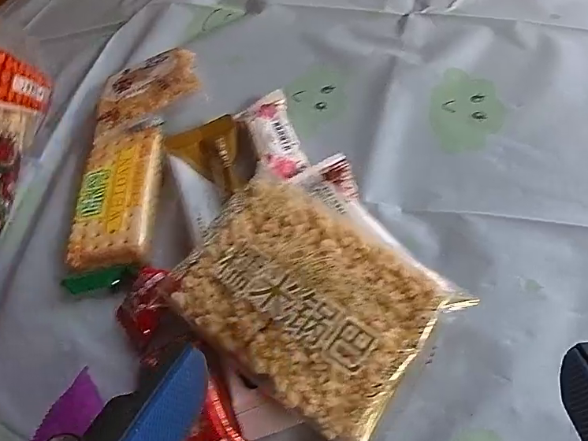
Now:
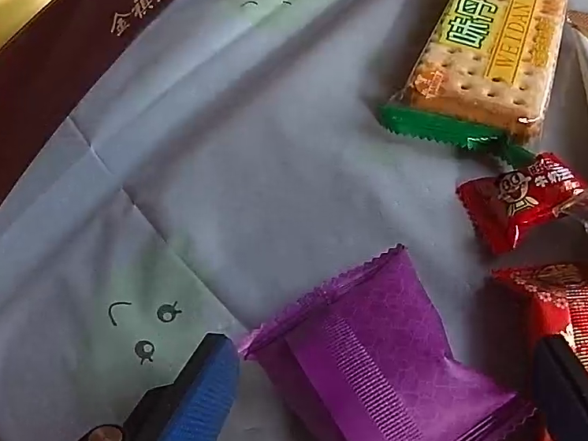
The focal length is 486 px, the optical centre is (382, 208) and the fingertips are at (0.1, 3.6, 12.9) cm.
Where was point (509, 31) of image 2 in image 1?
[117, 188]
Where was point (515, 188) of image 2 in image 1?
[132, 302]
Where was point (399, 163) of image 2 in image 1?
[83, 313]
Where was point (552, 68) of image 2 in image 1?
[150, 199]
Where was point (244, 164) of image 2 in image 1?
[9, 351]
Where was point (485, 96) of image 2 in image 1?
[107, 247]
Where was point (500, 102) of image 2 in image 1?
[115, 247]
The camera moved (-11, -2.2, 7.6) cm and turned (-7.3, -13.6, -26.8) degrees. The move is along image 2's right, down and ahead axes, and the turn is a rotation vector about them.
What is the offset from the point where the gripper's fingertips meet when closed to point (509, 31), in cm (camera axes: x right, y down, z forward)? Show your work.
Match in image 1: (117, 188)
Lens distortion: too large to triangulate
Depth by eye ≈ 17.9 cm
Right of the camera ≈ 5.0 cm
Down from the camera ≈ -7.0 cm
Offset = (right, down, depth) − fingertips = (5.0, -7.0, 17.9) − (0.1, 3.6, 12.9) = (4.9, -10.6, 5.0) cm
Is that point where the fingertips would close? no
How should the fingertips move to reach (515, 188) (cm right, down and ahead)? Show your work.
Match in image 1: (132, 302)
Lens distortion: too large to triangulate
Depth by eye ≈ 14.9 cm
Right of the camera = (x − centre x) × depth / focal length = (515 − 382) × 14.9 / 486 = 4.1 cm
Down from the camera = (y − centre y) × depth / focal length = (188 − 208) × 14.9 / 486 = -0.6 cm
Offset = (right, down, depth) − fingertips = (4.1, -0.6, 14.9) − (0.1, 3.6, 12.9) = (4.0, -4.2, 2.0) cm
Is that point where the fingertips would close? no
